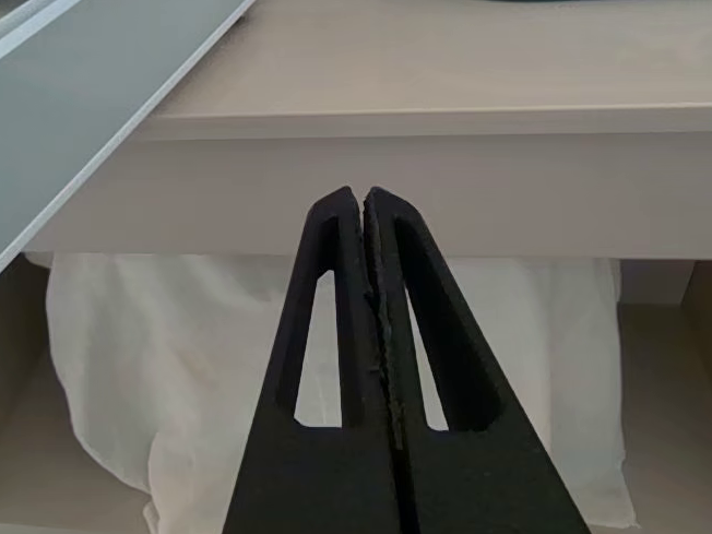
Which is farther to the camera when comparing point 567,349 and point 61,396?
point 61,396

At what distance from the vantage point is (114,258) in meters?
0.578

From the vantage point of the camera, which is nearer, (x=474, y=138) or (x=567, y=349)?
(x=474, y=138)

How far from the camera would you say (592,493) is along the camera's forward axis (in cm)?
71.5

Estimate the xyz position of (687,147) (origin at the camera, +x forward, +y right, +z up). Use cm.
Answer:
(35.7, 16.1, 5.9)

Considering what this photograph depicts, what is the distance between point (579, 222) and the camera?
395 mm

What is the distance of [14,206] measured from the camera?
247 millimetres

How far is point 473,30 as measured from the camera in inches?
16.05

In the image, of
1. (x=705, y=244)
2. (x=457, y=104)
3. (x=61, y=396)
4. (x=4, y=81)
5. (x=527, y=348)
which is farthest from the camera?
(x=61, y=396)

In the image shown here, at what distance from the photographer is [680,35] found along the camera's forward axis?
38.9cm

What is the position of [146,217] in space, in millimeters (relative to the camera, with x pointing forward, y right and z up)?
(410, -124, 29)

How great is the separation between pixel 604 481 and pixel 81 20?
0.652 metres

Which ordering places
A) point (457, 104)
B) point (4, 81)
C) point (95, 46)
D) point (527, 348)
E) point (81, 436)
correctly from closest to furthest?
point (4, 81) → point (95, 46) → point (457, 104) → point (527, 348) → point (81, 436)

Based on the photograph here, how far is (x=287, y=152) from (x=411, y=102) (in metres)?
0.068

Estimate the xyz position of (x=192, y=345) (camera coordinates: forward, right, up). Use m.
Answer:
(0.627, -0.147, -0.070)

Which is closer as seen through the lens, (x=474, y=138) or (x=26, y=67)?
(x=26, y=67)

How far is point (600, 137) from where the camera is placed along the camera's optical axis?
35.4cm

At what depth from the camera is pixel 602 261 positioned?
0.597 m

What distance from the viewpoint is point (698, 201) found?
381mm

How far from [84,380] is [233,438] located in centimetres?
15.1

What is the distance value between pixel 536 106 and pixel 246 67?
0.519 ft

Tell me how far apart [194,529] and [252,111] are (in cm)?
48.5

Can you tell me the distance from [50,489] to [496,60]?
2.127ft
